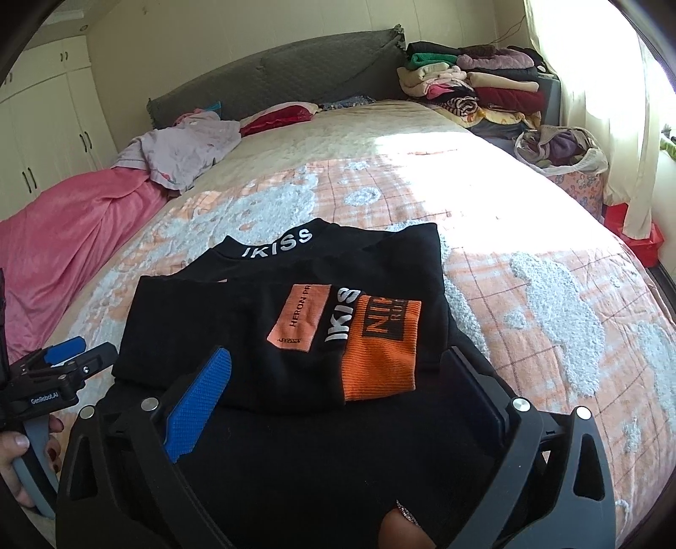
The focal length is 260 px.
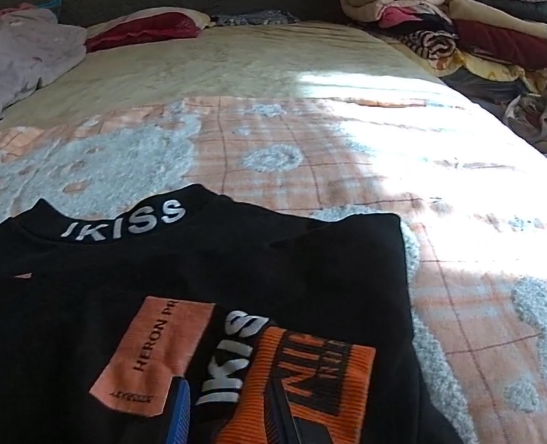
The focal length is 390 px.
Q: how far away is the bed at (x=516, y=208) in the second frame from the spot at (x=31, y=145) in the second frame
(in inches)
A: 23.6 inches
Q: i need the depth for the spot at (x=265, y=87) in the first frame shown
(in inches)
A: 59.0 inches
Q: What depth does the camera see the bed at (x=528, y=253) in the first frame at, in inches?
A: 9.7 inches
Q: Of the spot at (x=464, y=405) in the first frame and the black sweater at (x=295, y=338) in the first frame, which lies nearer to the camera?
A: The spot at (x=464, y=405) in the first frame
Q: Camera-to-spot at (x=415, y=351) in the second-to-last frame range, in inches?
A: 6.9 inches
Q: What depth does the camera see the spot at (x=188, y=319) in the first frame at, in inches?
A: 9.4 inches
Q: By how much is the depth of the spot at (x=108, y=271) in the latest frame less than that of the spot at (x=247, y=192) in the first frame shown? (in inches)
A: 11.8 inches
